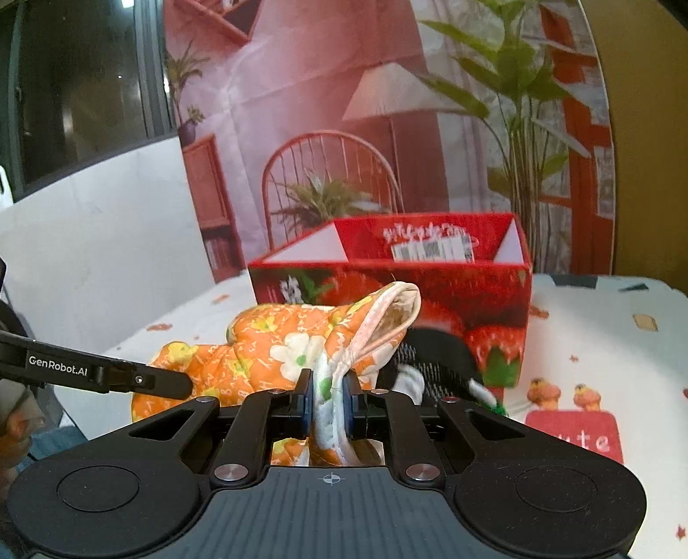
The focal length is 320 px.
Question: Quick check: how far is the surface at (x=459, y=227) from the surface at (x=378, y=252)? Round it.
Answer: 6 in

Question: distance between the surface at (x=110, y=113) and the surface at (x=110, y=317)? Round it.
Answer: 38 in

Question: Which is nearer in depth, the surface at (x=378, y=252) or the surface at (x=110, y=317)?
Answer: the surface at (x=378, y=252)

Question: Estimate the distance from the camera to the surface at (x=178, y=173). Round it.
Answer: 47 in

